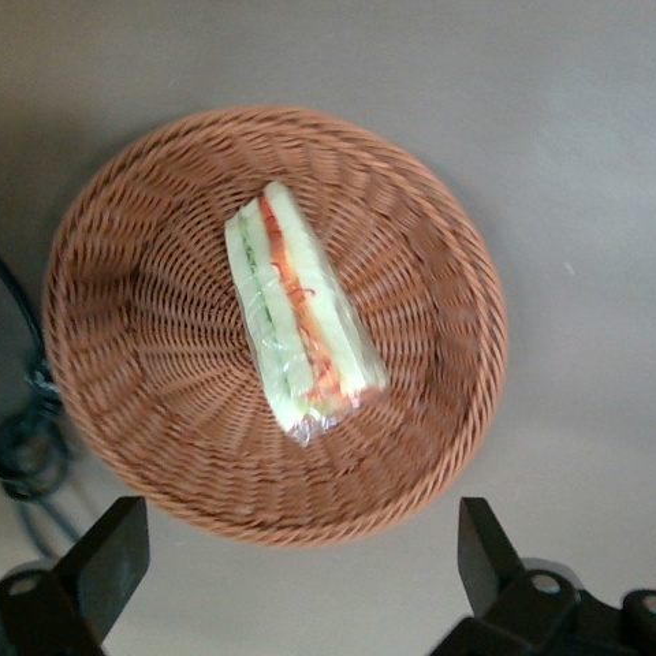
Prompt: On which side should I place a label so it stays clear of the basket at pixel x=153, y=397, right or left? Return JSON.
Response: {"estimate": "right"}

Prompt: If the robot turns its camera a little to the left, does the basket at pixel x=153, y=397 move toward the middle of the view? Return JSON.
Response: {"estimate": "yes"}

